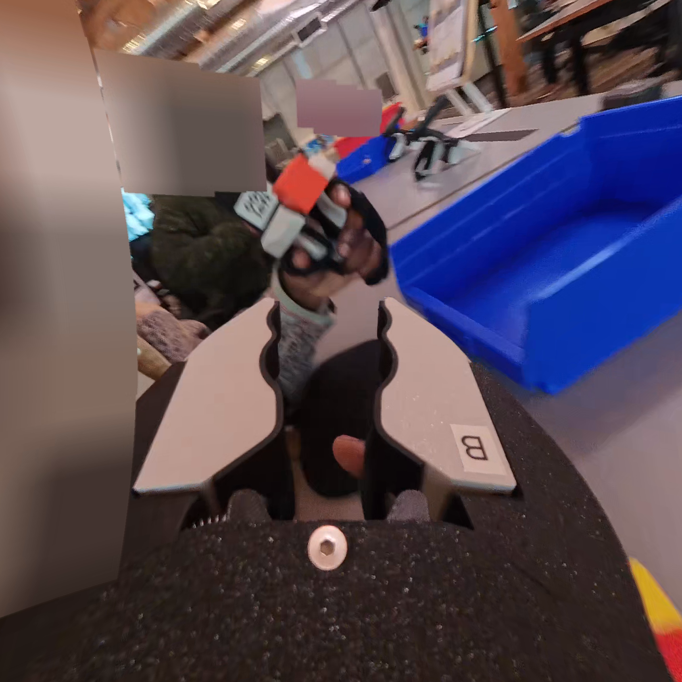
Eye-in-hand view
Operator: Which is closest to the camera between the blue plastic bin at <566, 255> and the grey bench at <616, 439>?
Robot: the grey bench
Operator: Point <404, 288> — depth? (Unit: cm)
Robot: 39.3 cm
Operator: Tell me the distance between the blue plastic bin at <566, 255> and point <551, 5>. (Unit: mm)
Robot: 4902 mm
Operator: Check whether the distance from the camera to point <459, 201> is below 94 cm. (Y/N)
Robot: Y
